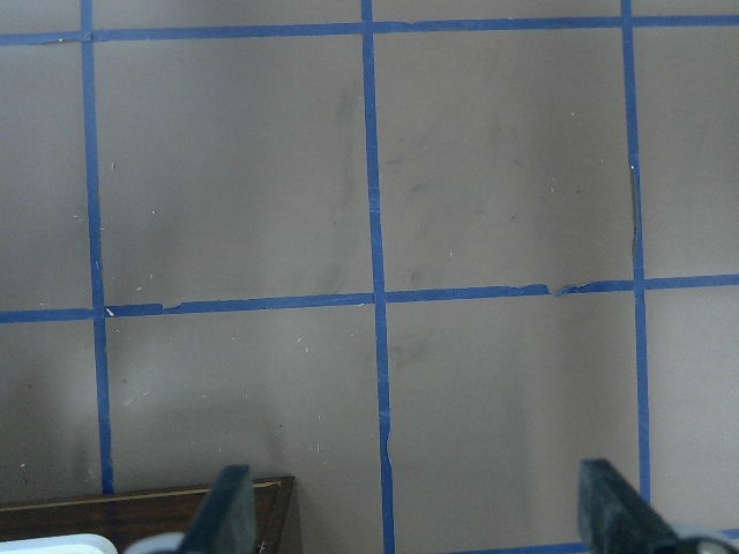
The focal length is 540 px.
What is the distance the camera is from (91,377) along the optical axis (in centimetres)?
46.0

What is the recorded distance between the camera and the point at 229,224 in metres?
0.464

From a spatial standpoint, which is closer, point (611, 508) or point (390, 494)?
point (611, 508)

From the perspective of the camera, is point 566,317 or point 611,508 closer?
point 611,508

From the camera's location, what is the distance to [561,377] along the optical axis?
48.3 cm

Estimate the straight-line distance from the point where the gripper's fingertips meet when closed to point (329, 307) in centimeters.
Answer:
31.5

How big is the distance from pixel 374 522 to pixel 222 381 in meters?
0.184

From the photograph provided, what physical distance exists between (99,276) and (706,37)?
1.901 ft

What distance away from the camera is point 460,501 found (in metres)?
0.480

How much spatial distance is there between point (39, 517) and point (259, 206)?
31.4 cm

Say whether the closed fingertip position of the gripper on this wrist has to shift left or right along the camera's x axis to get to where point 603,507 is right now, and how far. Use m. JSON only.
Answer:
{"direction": "right", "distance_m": 0.044}

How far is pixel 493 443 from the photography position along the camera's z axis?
48.1 centimetres

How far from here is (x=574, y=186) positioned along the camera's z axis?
48.0cm

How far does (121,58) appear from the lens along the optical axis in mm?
456

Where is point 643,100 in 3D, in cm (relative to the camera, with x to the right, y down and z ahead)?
(24.6, -16.1, 48.2)

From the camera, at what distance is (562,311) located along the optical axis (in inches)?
18.97

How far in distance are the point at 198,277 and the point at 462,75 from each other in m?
0.291

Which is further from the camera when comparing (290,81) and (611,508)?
(290,81)

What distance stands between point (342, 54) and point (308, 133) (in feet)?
0.244

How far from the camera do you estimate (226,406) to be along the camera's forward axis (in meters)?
0.467

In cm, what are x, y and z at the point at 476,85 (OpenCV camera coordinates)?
(9.3, -17.1, 47.3)

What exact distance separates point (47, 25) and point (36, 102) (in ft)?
0.215

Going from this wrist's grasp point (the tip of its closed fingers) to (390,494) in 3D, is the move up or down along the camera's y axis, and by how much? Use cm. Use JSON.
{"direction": "down", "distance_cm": 13.4}

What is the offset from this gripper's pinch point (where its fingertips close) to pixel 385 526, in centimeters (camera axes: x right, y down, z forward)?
(0.0, 16.3, 31.6)

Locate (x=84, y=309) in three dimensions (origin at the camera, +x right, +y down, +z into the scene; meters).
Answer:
(-0.245, 0.026, 0.459)
